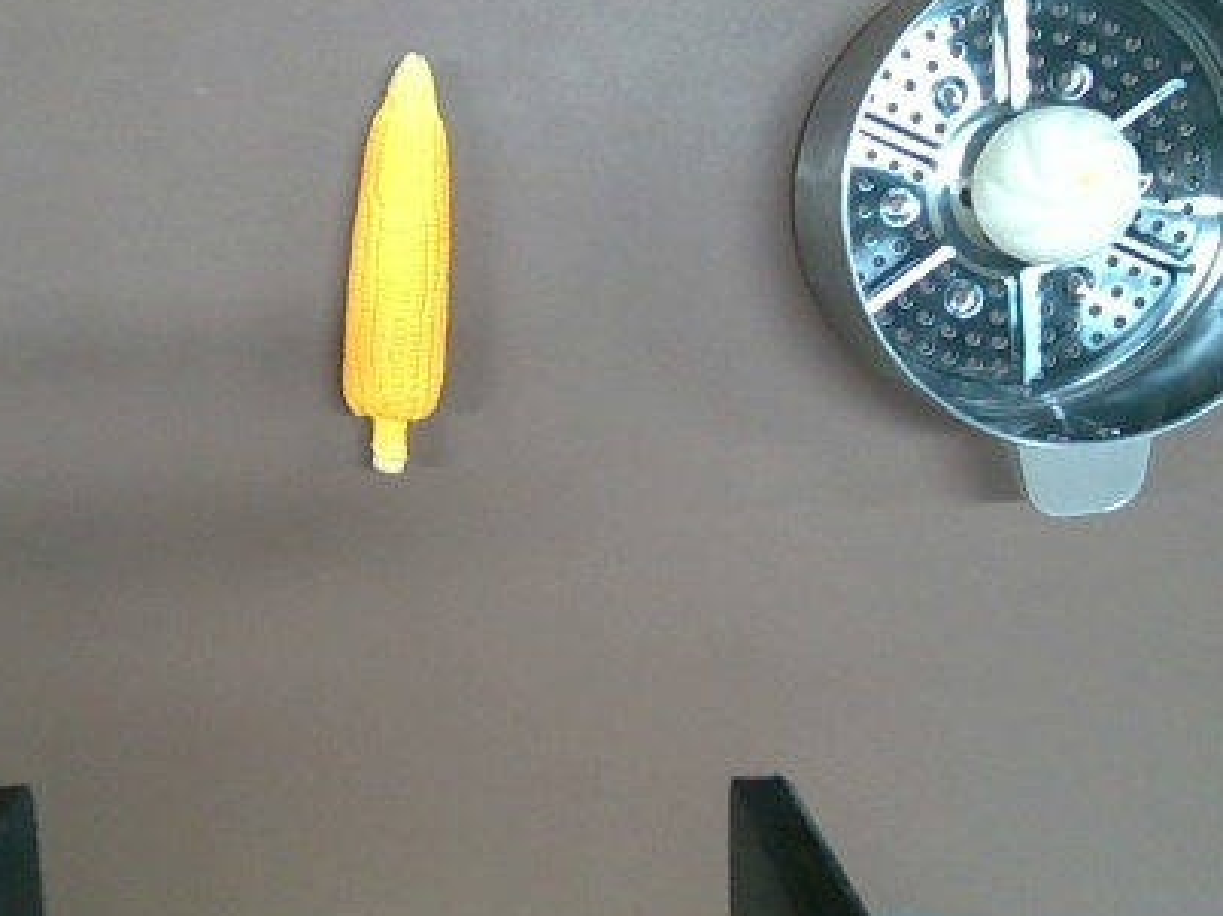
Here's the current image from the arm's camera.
Could a parallel gripper set to 3 inches close around the corn @ (402, 244)? Yes or no?
Yes
Estimate depth: the corn @ (402, 244).
Around 22.5 inches
